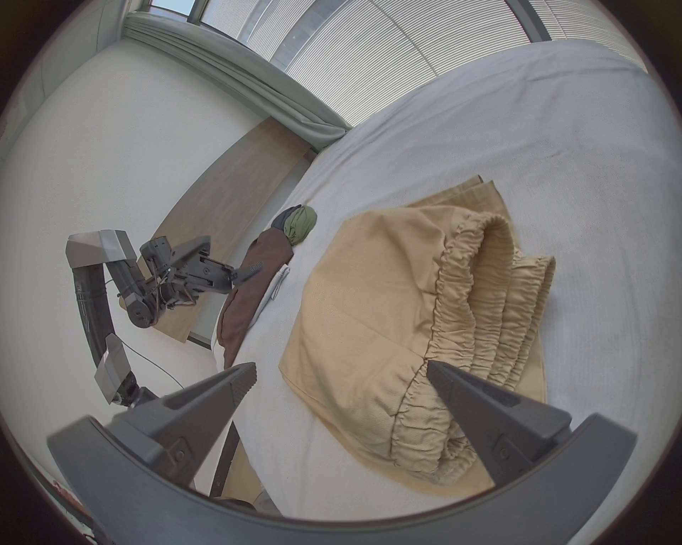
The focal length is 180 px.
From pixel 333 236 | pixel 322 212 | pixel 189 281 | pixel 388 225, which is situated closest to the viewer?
pixel 388 225

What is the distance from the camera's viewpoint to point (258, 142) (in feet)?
3.213

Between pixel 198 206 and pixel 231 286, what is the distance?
81.8 cm

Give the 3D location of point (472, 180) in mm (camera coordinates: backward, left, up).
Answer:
(-156, -141, 99)

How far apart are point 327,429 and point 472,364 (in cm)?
14.5

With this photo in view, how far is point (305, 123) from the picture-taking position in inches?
38.81

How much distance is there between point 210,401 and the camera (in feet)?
0.165

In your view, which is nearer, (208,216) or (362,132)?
(362,132)

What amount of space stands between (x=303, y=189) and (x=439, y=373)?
856mm

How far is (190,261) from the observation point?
222 mm

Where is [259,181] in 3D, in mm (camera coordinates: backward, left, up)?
(-987, 486, 556)

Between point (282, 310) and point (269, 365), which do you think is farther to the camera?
point (282, 310)

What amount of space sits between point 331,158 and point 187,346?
1.125 m

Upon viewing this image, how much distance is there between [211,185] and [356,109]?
0.998 metres

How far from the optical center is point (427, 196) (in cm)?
19.8

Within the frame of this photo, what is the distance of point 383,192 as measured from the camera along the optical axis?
11.63 inches

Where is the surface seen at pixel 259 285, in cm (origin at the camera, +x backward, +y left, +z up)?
(-44.4, 20.2, -3.1)

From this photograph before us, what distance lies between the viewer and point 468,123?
0.219m

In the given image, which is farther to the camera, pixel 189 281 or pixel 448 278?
pixel 189 281

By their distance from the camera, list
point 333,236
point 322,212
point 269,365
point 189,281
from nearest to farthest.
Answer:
point 189,281 → point 269,365 → point 333,236 → point 322,212

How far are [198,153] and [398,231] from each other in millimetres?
1260

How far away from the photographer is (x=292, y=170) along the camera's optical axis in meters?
1.135

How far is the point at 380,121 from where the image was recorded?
24.40 inches
